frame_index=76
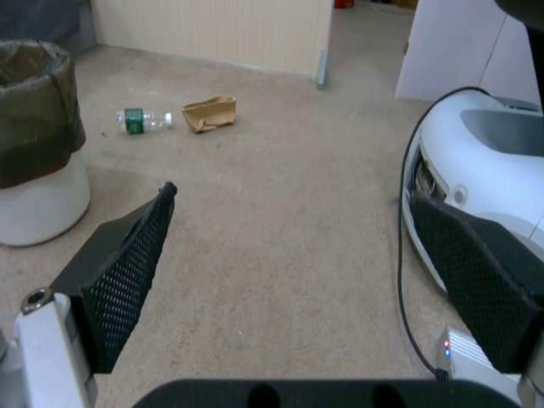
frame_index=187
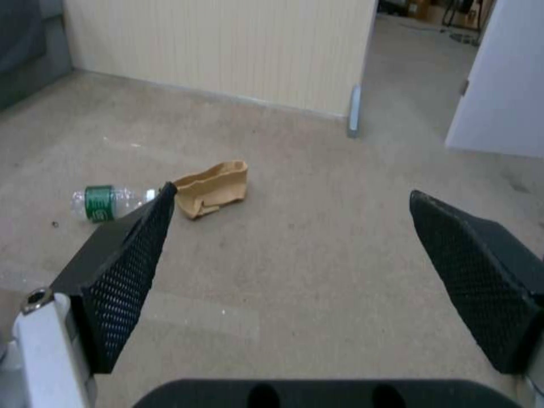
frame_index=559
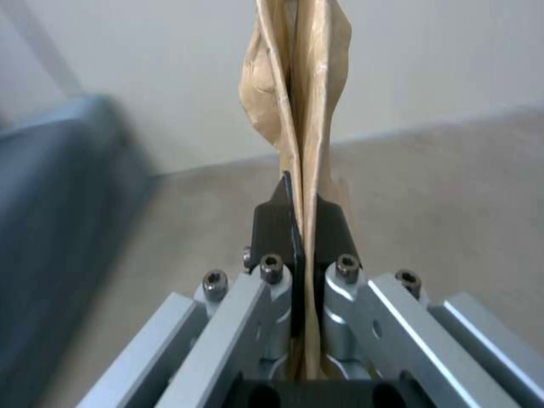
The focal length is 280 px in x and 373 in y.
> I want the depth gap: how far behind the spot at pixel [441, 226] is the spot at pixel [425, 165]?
8.1 cm
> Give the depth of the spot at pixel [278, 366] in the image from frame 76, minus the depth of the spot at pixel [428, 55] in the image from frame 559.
-9.8 cm
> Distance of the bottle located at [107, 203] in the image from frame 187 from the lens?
61.5 cm
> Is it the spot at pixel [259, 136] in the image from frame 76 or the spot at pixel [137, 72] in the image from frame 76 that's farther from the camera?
the spot at pixel [137, 72] in the image from frame 76
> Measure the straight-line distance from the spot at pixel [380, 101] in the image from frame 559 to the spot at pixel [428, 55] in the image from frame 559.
11.4 cm
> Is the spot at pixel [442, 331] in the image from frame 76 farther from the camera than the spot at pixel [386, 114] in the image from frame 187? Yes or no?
no
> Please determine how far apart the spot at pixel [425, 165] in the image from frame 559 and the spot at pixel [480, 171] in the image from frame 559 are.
9.2 cm
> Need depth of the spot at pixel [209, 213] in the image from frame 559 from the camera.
73.9 cm
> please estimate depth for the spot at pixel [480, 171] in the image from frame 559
50.5 cm
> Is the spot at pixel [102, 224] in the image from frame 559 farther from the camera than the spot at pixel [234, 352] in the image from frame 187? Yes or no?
yes
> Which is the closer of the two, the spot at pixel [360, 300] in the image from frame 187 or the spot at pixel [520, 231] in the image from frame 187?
the spot at pixel [360, 300] in the image from frame 187
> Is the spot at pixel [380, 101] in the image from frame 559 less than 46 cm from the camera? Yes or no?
no
